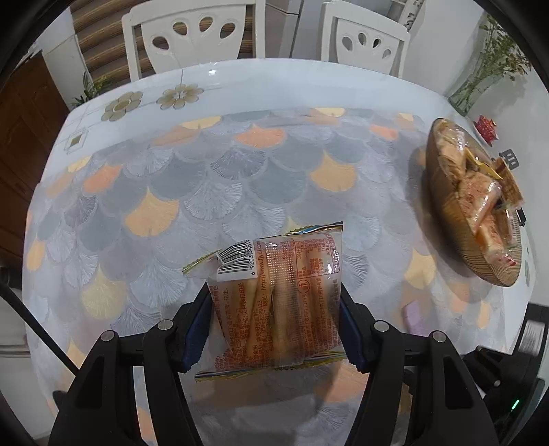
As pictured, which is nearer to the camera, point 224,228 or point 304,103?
point 224,228

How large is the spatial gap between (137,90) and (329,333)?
1.469ft

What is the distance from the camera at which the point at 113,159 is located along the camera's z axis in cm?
19.5

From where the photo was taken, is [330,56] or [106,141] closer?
[106,141]

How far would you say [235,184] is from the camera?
19.6 centimetres

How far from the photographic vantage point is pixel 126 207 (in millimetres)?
174

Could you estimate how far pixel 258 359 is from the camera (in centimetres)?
9.2

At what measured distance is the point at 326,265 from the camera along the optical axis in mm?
100

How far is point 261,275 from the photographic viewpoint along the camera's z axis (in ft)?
0.316

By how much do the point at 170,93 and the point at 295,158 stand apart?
0.803ft

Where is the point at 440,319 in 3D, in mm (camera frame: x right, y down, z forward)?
(197, 104, 171)

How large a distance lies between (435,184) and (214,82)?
1.160 ft

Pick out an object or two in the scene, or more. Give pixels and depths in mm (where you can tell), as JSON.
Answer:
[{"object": "wooden basket", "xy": [457, 220]}, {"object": "clear orange biscuit packet", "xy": [278, 301]}, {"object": "fan-patterned cloth", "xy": [212, 191], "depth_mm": 190}]

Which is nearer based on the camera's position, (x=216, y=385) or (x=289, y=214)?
(x=216, y=385)

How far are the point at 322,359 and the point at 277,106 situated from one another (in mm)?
297

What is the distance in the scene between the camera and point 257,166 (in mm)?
204

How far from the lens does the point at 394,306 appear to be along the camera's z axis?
0.566 feet

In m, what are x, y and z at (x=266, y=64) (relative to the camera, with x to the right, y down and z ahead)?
(-0.011, -0.322, 0.317)
